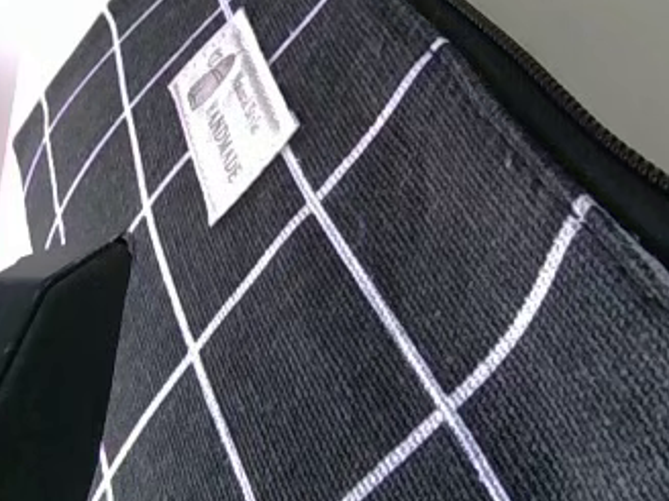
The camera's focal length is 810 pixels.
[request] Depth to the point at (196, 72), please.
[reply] 18.3 centimetres
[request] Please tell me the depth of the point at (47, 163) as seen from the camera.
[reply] 22.1 centimetres
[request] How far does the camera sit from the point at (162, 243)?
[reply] 16.5 centimetres
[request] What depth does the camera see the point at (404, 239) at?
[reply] 12.2 centimetres
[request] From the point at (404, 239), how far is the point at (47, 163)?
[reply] 13.5 centimetres
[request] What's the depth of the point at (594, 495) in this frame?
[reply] 9.0 centimetres
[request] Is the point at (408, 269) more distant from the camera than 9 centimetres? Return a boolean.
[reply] True
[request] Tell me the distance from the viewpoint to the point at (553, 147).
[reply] 11.0 centimetres
